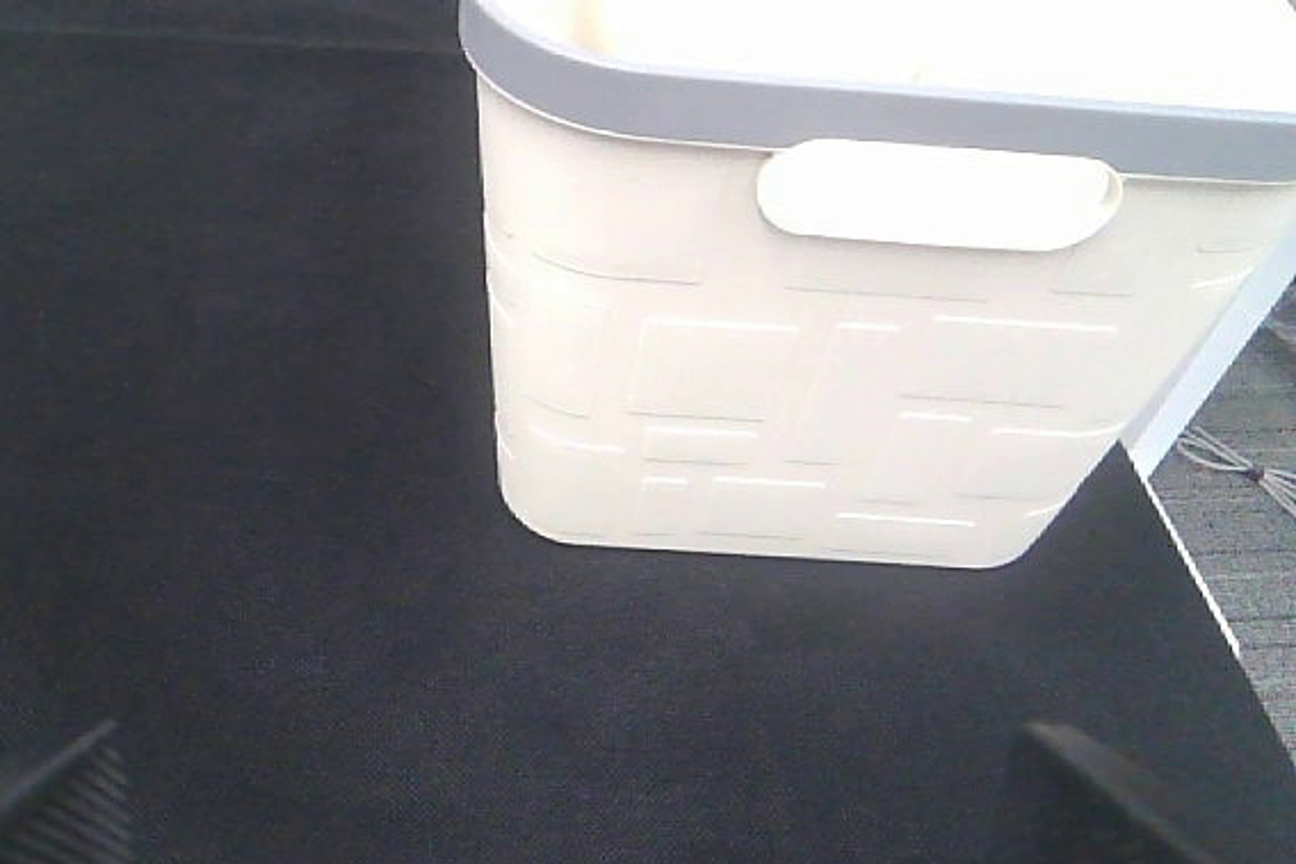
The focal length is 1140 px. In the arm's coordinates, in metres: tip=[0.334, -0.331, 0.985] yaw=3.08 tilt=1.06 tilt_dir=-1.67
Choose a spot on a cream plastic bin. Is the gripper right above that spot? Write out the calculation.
Cream plastic bin: pixel (820, 365)
Where the gripper would land: below the image
Offset right in the image: about 0.090 m
Offset up in the image: about 0.199 m
Image right, in the arm's axes = (cos(yaw), sin(yaw)) = (cos(3.08), sin(3.08)) = (-0.998, 0.062)
Image up, in the arm's axes = (-sin(yaw), cos(yaw)) = (-0.062, -0.998)
Move = offset right * image right + offset up * image up = 0.090 * (-0.998, 0.062) + 0.199 * (-0.062, -0.998) = (-0.102, -0.193) m
Goal = tip + move = (0.334, -0.331) + (-0.102, -0.193) = (0.232, -0.524) m
Distance to move = sqrt((-0.102)^2 + (-0.193)^2) = 0.218 m
Lined up (within 0.02 m)? 0.218 >= 0.02, so no
